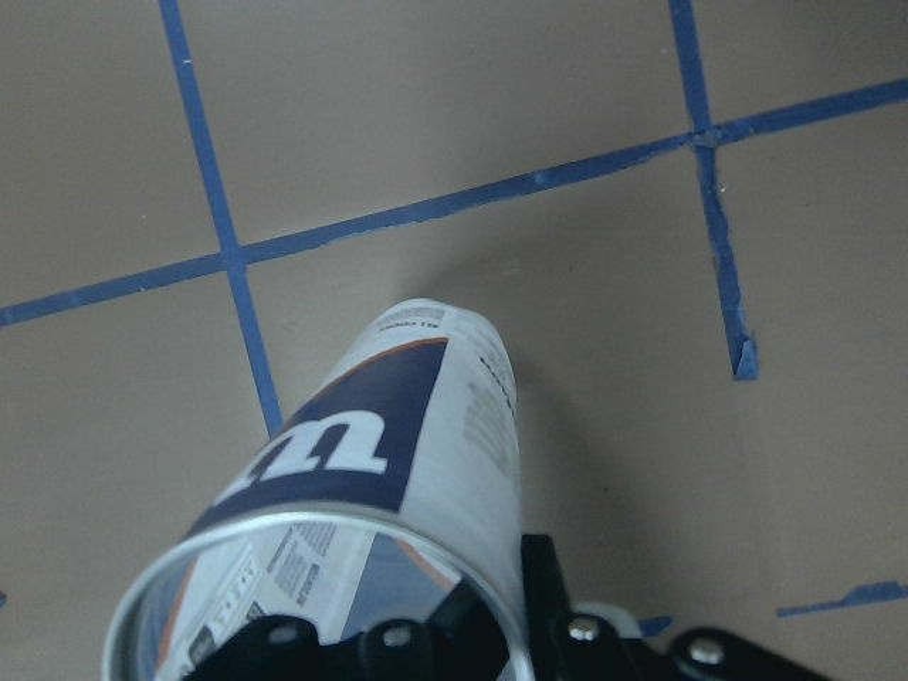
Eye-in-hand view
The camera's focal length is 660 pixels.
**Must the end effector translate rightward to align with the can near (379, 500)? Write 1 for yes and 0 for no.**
0

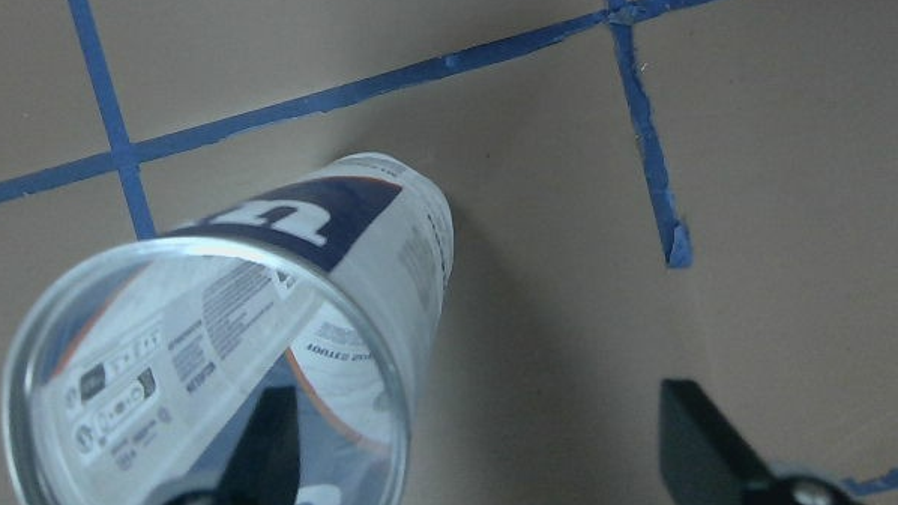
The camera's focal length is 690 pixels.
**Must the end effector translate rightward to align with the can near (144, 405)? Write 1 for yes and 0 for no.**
0

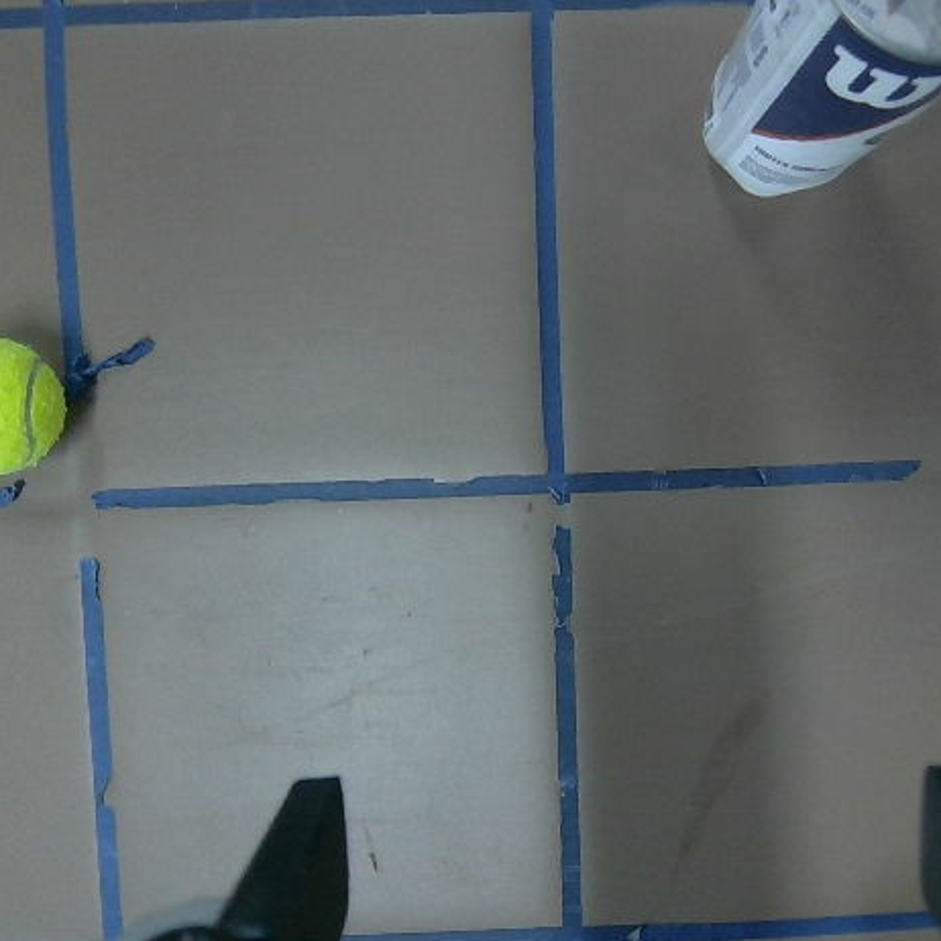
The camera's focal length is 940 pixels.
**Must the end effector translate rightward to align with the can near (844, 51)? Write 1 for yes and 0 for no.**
1

